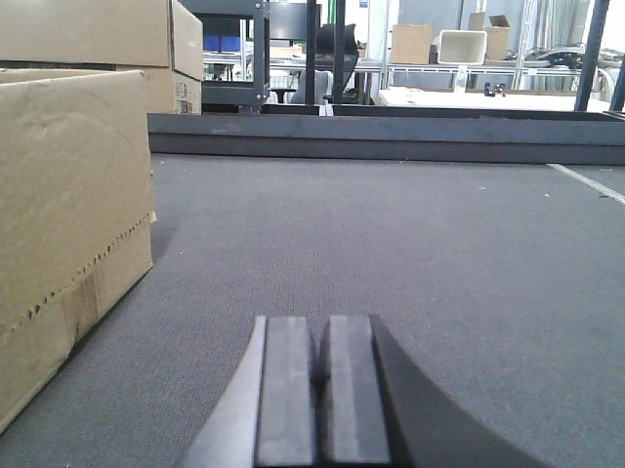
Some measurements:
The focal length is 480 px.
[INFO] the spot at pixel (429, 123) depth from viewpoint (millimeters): 919
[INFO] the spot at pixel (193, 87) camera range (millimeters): 1057
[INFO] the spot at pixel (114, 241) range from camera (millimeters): 412
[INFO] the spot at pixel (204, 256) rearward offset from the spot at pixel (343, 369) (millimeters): 434
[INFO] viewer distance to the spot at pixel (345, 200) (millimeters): 720
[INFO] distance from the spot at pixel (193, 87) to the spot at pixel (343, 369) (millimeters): 1047
